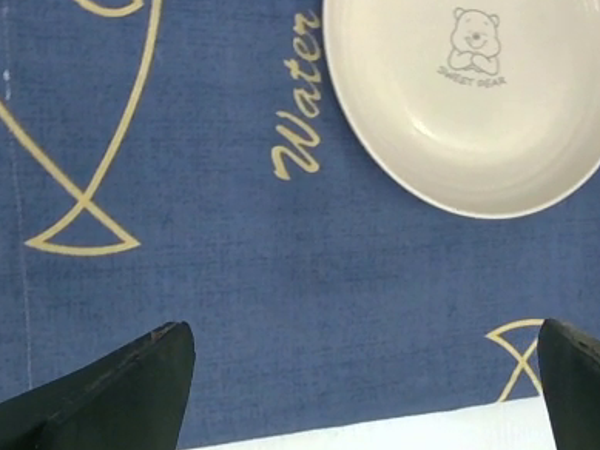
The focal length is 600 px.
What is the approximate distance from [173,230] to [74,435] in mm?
219

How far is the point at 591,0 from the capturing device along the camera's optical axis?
0.355 meters

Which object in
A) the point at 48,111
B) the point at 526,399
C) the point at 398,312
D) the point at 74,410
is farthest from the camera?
the point at 526,399

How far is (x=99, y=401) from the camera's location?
10.1 cm

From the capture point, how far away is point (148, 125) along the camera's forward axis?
11.98 inches

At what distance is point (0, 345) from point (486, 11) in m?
0.310

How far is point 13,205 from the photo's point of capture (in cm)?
28.8

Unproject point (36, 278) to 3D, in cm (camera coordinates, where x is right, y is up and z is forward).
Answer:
(-12.2, -2.5, 29.1)

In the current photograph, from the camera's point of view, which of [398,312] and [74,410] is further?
[398,312]

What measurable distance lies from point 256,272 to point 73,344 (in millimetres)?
95

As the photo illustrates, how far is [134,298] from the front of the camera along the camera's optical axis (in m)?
0.303

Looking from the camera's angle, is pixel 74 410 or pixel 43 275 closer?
pixel 74 410

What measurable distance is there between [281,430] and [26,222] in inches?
6.48

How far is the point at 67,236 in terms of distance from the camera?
295 mm

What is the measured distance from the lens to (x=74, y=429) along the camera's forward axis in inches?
3.64

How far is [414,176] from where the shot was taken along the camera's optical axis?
0.326m

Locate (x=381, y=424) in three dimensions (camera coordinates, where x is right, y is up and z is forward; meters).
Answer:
(0.048, -0.117, 0.343)

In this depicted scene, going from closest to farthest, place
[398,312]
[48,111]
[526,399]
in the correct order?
[48,111] → [398,312] → [526,399]

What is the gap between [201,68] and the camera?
1.016ft

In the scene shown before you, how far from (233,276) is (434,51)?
16.8 centimetres

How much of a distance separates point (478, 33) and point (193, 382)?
0.252 meters

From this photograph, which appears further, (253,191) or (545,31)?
(545,31)

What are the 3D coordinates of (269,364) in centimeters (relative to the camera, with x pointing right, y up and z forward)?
(-1.6, -7.5, 32.3)
